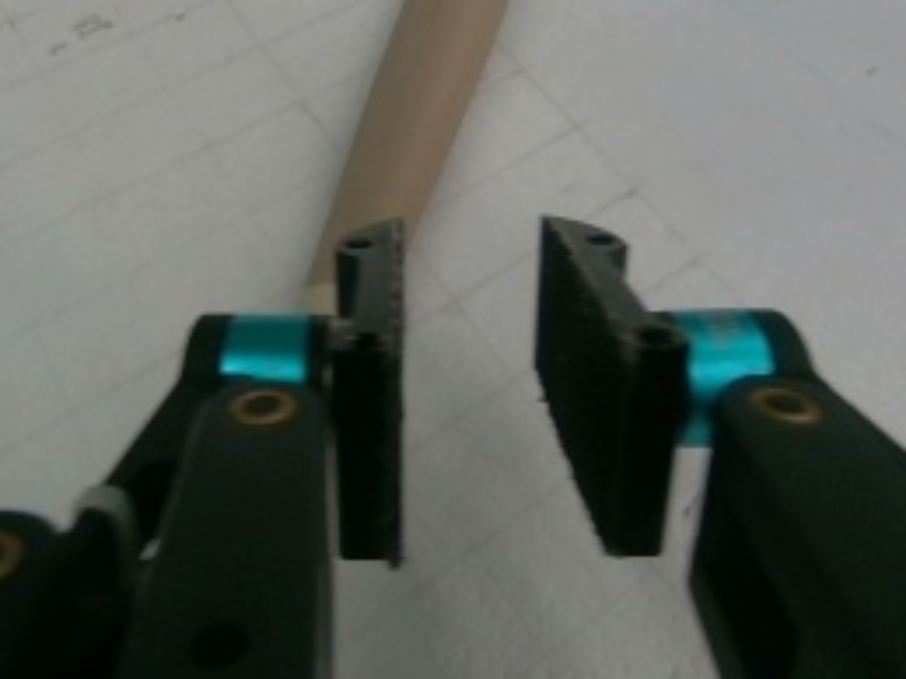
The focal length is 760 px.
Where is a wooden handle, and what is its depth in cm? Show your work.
Location: (442, 33)
Edges: (375, 83), (459, 116)
Apparent span = sqrt((459 - 375)**2 + (116 - 83)**2) = 90 px
Real span ~ 2.0 cm
Depth = focal length * real span / apparent span = 760 * 2.0 / 90 = 16.9 cm
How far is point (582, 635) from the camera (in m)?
0.122
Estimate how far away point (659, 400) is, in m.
0.072
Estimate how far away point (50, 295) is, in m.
0.148
